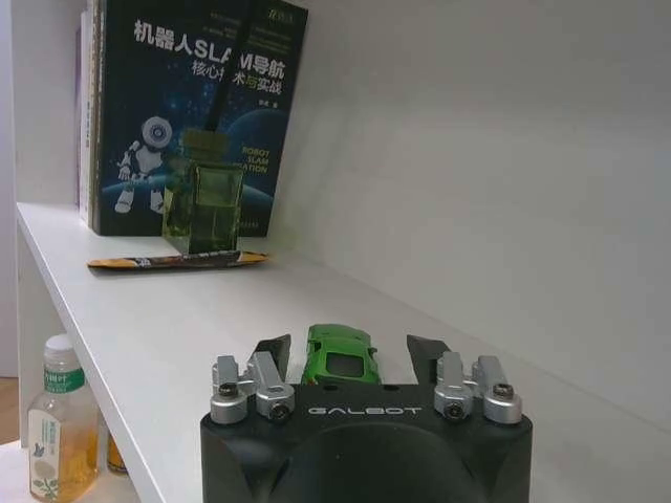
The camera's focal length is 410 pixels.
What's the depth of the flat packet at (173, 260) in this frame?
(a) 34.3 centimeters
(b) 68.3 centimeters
a
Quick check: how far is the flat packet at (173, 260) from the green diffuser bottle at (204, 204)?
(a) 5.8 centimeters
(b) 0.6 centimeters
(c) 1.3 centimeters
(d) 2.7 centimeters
a
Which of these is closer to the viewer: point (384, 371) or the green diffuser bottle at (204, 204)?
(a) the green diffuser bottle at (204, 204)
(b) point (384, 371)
b
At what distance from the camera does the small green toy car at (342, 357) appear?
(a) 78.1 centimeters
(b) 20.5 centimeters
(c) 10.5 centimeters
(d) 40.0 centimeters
b
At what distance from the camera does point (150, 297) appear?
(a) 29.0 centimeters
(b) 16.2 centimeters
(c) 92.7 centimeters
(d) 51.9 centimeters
a
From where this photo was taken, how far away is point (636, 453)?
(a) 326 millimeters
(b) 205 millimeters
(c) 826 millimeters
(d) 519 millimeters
b
